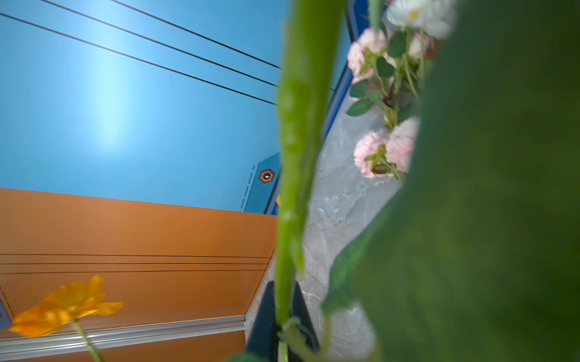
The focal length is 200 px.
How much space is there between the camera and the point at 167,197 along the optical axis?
542mm

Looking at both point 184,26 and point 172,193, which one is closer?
point 184,26

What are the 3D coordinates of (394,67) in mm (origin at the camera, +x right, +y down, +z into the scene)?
(165, -149, 301)

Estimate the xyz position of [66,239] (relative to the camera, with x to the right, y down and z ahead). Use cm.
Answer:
(-56.7, 15.8, 53.2)

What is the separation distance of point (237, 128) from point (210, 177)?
0.494 ft

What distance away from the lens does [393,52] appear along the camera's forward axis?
0.295 metres

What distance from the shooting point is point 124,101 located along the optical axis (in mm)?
406

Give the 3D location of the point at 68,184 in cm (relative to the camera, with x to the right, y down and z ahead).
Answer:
(-48.7, 2.1, 46.1)

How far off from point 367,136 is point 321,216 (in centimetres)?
23.4

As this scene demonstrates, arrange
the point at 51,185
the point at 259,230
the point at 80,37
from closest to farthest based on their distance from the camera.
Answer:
the point at 80,37, the point at 51,185, the point at 259,230

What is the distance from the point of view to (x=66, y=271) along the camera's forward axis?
584 mm

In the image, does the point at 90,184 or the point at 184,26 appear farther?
the point at 90,184

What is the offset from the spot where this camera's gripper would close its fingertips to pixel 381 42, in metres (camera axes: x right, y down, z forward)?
(0.147, -0.235, 0.206)

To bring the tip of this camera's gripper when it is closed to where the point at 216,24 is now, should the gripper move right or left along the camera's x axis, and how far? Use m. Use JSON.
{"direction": "left", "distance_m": 0.123}

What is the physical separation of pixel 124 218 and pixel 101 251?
0.452 feet

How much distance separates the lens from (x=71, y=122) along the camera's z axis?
1.317 ft

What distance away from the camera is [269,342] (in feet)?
0.201

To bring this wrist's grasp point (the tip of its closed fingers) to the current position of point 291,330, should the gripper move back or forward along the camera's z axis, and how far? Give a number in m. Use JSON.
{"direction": "back", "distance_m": 0.028}

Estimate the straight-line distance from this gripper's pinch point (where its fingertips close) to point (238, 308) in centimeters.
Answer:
100.3

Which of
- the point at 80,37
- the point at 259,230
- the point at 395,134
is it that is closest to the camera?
the point at 395,134

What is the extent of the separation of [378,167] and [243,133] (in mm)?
320

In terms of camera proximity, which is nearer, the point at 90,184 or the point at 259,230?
the point at 90,184

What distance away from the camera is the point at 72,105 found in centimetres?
38.8

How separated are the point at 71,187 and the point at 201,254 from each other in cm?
38.1

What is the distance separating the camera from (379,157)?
1.033 ft

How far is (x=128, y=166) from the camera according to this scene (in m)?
0.476

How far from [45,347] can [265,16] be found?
3.842 feet
